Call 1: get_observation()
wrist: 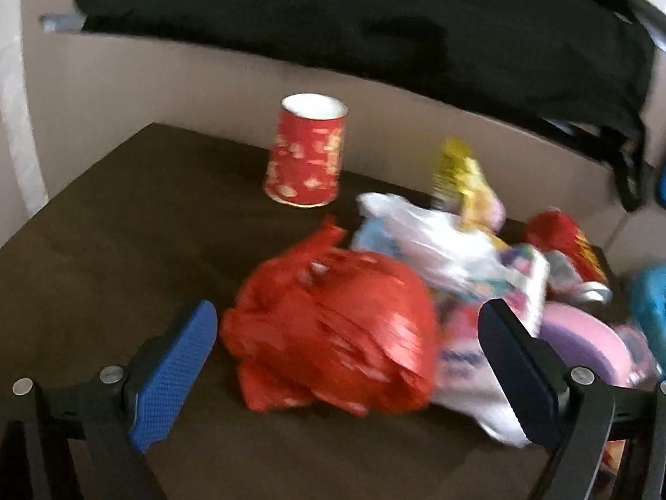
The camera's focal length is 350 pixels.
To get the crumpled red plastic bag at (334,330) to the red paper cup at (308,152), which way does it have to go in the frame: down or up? up
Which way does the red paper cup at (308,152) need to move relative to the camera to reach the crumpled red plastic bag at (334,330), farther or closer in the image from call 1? closer
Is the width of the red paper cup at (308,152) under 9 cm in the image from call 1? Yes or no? Yes
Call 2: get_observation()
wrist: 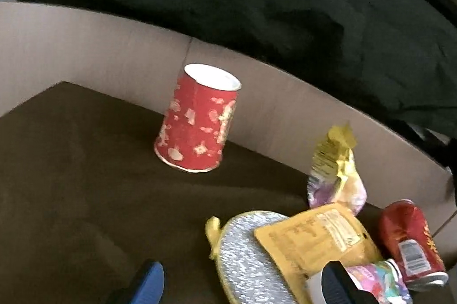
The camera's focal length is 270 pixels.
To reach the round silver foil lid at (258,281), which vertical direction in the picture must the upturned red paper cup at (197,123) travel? down
